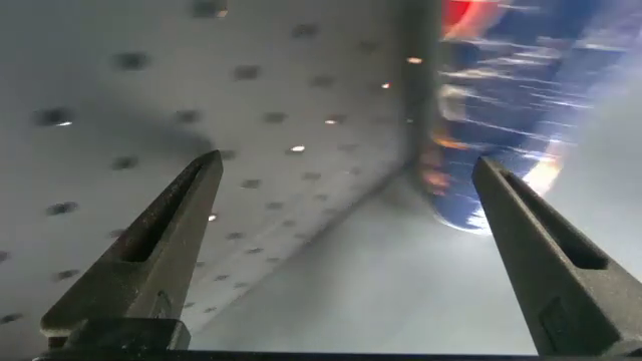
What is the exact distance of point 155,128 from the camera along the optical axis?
0.291ft

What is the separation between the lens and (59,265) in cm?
10.5

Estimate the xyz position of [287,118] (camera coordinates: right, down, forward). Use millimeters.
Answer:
(-12, -25, 123)

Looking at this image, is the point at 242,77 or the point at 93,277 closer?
the point at 93,277

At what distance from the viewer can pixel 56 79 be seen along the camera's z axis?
7.0cm

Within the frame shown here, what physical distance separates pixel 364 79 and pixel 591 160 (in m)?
0.178

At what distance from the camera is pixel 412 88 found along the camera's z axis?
0.162 m

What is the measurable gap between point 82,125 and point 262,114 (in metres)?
0.052

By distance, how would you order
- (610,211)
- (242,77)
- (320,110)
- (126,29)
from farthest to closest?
1. (610,211)
2. (320,110)
3. (242,77)
4. (126,29)

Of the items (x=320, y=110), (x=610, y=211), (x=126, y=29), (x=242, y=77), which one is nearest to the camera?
(x=126, y=29)

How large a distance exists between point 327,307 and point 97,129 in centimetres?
16.1

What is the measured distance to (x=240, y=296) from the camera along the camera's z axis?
213 millimetres

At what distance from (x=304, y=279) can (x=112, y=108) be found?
15.9 centimetres

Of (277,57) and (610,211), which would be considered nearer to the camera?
(277,57)

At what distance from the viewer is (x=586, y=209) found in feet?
0.659

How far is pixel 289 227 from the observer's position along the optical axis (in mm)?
188

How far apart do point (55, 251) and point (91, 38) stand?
0.067m

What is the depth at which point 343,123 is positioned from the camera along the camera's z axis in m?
0.148

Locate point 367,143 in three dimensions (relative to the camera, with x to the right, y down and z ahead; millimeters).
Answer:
(25, -22, 174)

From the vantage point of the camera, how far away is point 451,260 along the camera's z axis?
0.660 ft

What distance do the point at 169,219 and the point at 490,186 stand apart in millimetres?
104

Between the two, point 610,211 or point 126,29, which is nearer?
point 126,29

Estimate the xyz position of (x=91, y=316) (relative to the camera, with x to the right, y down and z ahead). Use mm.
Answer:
(-44, 26, 65)
